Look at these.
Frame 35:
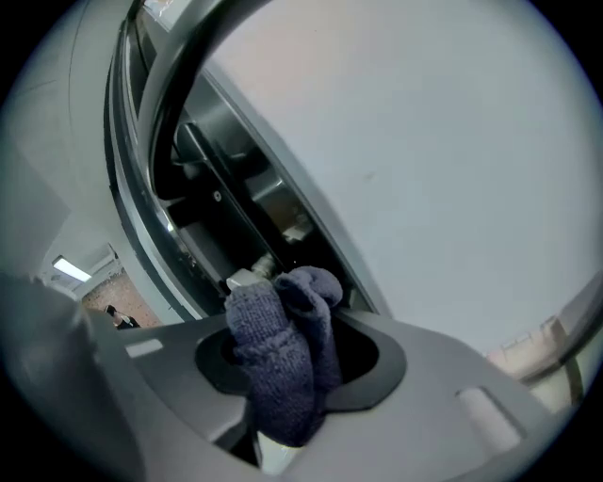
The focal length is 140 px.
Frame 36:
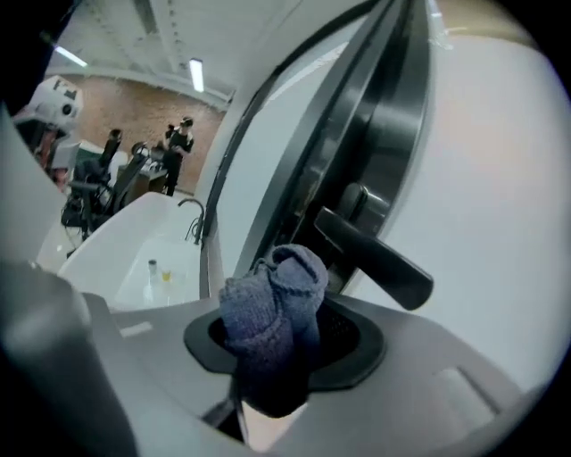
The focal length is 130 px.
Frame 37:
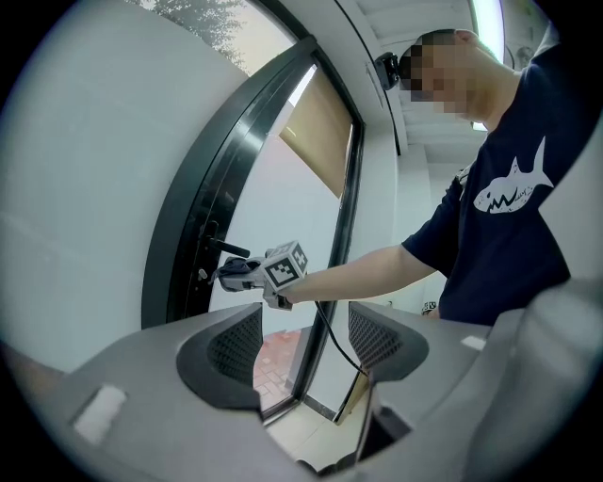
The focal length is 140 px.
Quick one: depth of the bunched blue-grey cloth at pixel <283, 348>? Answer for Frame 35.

Approx. 62 millimeters.

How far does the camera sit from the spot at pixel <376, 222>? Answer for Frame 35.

Approx. 87 millimeters.

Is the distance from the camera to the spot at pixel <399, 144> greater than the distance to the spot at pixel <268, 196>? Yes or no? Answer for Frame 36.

No.

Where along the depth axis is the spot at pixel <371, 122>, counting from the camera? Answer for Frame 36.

Approx. 141 millimeters.

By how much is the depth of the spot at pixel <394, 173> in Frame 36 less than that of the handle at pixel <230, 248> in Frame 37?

224 millimeters.

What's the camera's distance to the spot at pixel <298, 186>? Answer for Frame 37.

Approx. 617 millimeters.

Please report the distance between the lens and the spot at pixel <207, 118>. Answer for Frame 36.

Approx. 2441 millimeters.

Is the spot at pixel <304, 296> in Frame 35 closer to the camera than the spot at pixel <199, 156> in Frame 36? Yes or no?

Yes.

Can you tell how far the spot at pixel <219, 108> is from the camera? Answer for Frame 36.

Approx. 2431 millimeters.

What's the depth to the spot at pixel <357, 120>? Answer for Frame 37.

Approx. 1041 millimeters.

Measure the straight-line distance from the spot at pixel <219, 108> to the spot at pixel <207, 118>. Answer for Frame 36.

Approx. 379 millimeters.

